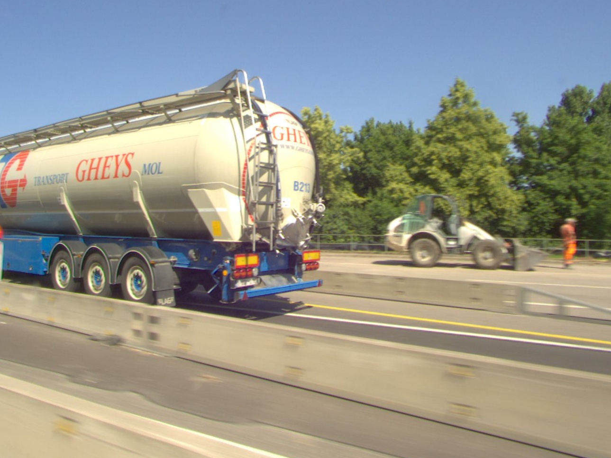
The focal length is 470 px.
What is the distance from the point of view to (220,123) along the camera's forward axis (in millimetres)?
7324

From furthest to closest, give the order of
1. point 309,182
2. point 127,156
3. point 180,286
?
1. point 127,156
2. point 180,286
3. point 309,182

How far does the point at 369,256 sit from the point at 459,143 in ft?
35.0

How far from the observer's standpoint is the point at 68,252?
9.73m

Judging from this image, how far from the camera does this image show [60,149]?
9.99m

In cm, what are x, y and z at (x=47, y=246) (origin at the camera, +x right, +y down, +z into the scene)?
(-579, 39, 998)

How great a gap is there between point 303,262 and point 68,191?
18.0 ft

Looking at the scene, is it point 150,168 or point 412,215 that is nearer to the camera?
point 150,168

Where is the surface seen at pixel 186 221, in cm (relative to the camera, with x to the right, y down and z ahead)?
(-211, -12, 808)

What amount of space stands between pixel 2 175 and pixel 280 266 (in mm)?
8750

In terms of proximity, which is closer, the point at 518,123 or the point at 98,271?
the point at 98,271

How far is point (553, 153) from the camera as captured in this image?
29622mm

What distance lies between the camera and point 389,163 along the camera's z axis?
30674mm

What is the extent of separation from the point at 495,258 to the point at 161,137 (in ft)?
42.6

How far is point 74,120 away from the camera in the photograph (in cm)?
967

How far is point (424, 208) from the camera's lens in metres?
17.8

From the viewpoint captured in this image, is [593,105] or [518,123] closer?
[518,123]

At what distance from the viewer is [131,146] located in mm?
8457

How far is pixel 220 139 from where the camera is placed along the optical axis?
713 centimetres

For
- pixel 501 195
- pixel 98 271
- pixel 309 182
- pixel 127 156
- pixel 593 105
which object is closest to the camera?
pixel 309 182

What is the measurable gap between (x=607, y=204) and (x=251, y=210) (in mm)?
24888

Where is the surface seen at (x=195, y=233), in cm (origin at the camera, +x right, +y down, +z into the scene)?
(-203, 7, 841)

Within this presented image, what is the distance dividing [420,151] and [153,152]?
24.1 metres
